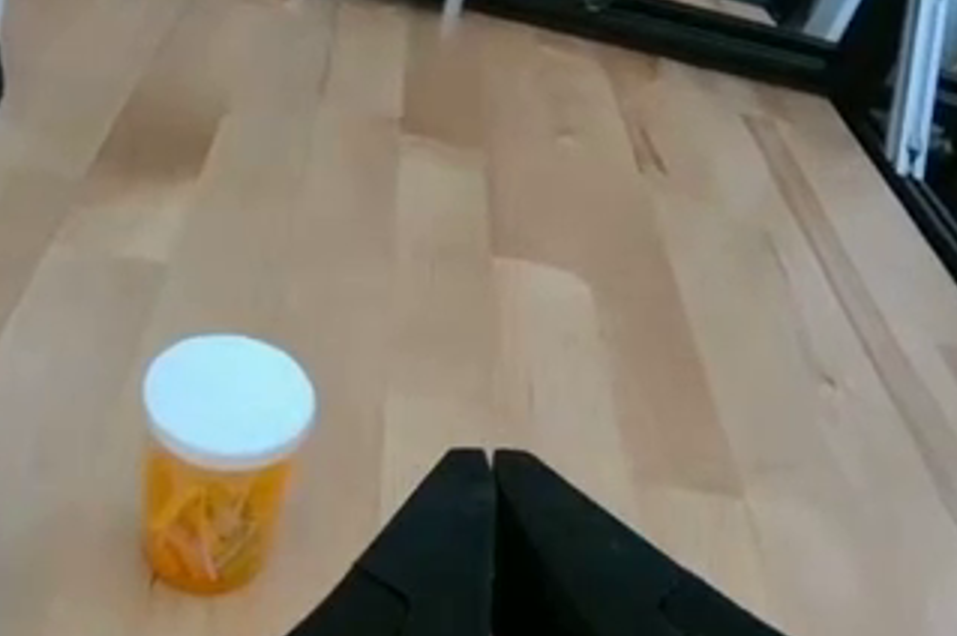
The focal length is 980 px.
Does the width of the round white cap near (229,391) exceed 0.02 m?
yes

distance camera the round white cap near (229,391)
0.259 m

